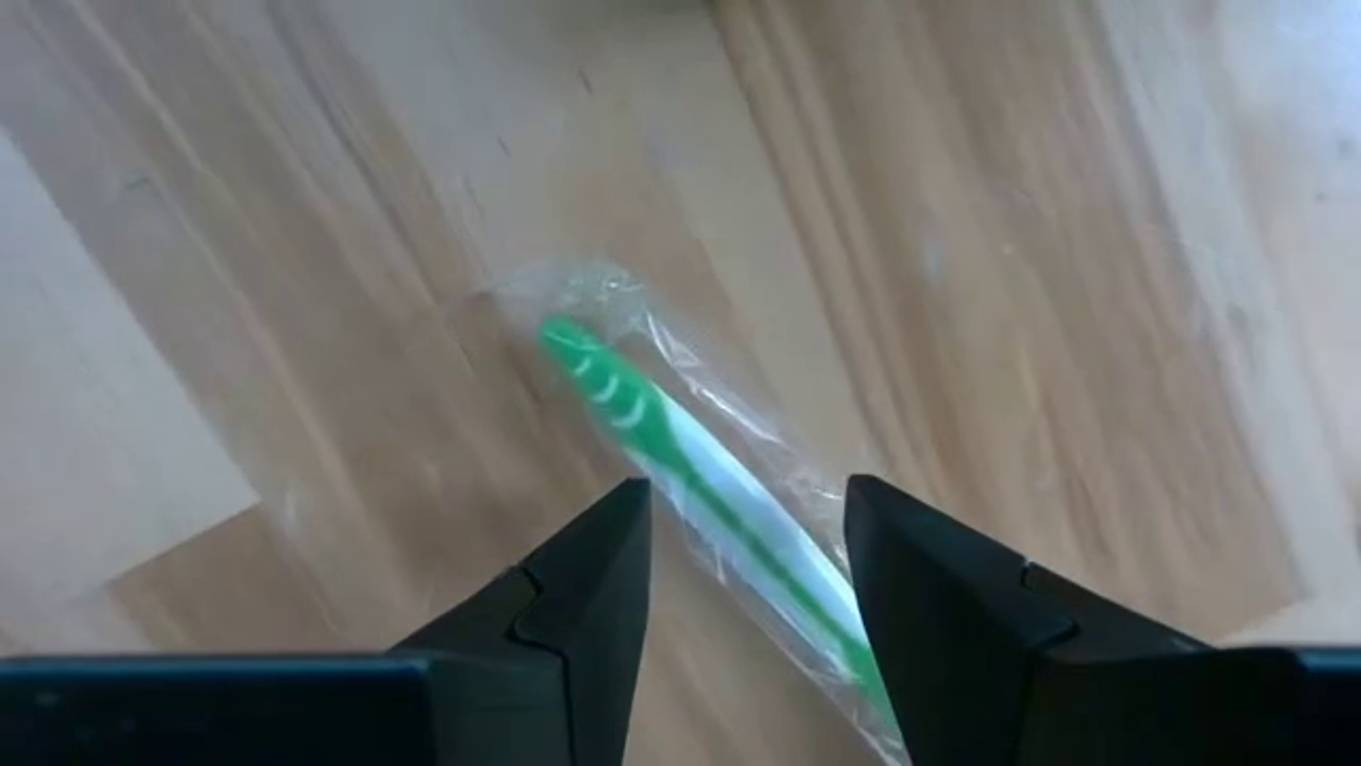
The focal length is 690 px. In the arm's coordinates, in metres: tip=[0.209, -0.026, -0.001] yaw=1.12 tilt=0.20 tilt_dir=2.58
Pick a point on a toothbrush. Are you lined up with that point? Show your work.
Toothbrush: at (719, 498)
Going straight down, the gripper lands at: (755, 482)
Error right in the image ≈ -0.007 m
Error up in the image ≈ -0.002 m
Image right, in the arm's axes = (cos(yaw), sin(yaw)) = (cos(1.12), sin(1.12)) = (0.436, 0.900)
Image up, in the arm's axes = (-sin(yaw), cos(yaw)) = (-0.900, 0.436)
Move = error right × image right + error up × image up = -0.007 × (0.436, 0.900) + (-0.002) × (-0.900, 0.436) = (-0.001, -0.007) m
Goal = tip + move = (0.209, -0.026) + (-0.001, -0.007) = (0.208, -0.033) m
Distance to move = √((-0.001)² + (-0.007)²) = 0.007 m
Lined up (within 0.02 m)? 0.007 < 0.02, so yes
